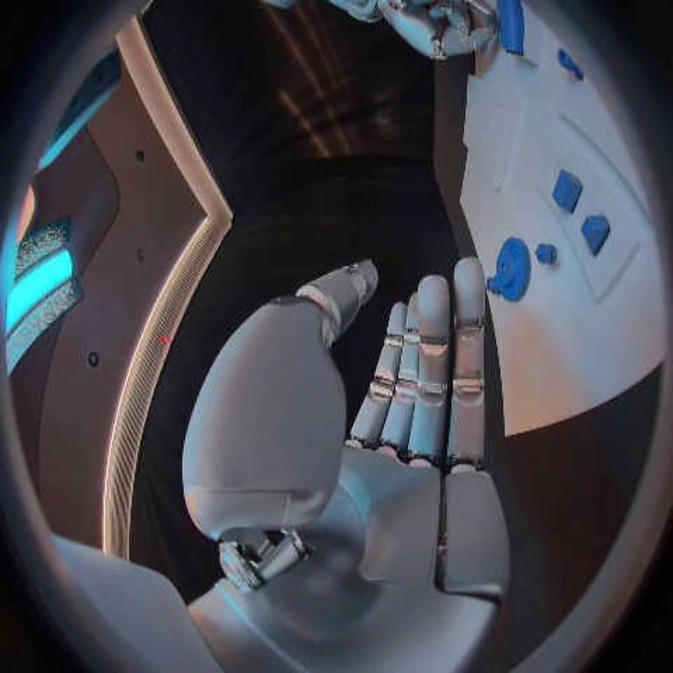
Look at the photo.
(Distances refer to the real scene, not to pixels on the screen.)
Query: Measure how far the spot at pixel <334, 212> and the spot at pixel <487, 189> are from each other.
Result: 82.6 centimetres
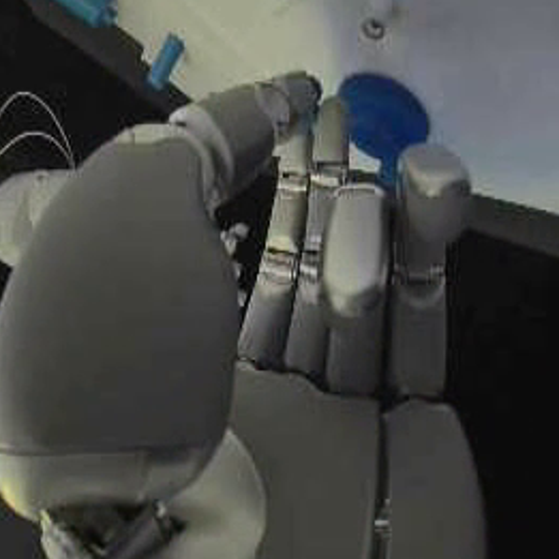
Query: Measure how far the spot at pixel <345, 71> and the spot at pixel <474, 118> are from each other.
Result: 7.6 centimetres
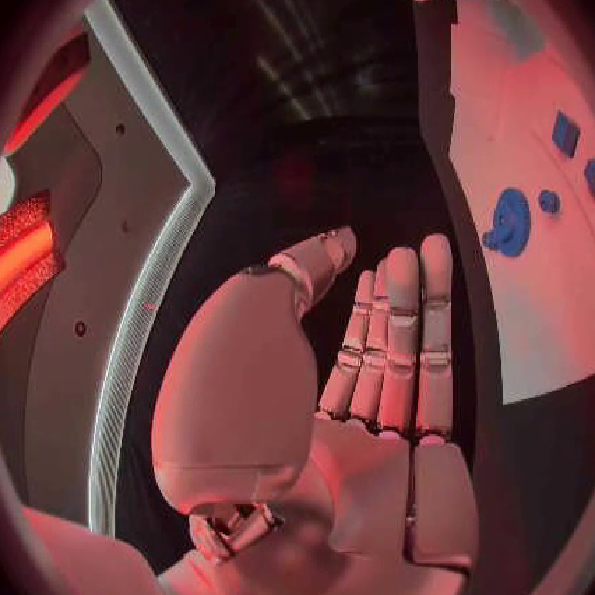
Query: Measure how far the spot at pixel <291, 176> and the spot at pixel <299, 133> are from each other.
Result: 28.6 centimetres
